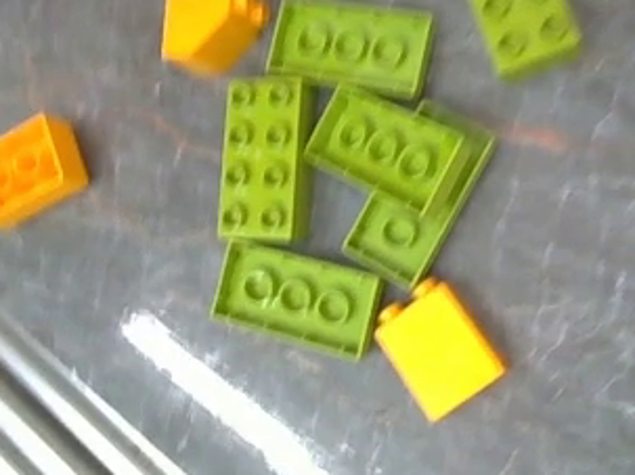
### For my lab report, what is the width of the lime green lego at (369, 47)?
3.2 centimetres

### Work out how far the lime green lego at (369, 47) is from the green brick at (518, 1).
6.1 centimetres

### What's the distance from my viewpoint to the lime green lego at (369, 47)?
32.6 centimetres

